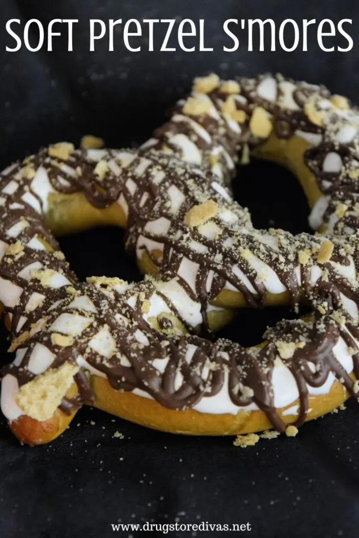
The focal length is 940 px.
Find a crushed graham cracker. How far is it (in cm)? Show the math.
Pixel: (45, 391)
Opposite edges: (23, 412), (76, 364)
Size in the image = sqrt((76 - 23)^2 + (412 - 364)^2) = 72 px
Real size ≈ 2.1 cm
Distance = focal length * real size / size in the image = 940 * 2.1 / 72 = 27.4 cm
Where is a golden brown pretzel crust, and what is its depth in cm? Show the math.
Pixel: (151, 409)
Opposite edges: (132, 420), (274, 134)
Size in the image = sqrt((274 - 132)^2 + (420 - 134)^2) = 319 px
Real size ≈ 9.6 cm
Distance = focal length * real size / size in the image = 940 * 9.6 / 319 = 28.3 cm
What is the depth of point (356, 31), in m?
0.387
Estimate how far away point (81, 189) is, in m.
0.333
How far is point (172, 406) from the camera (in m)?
0.274
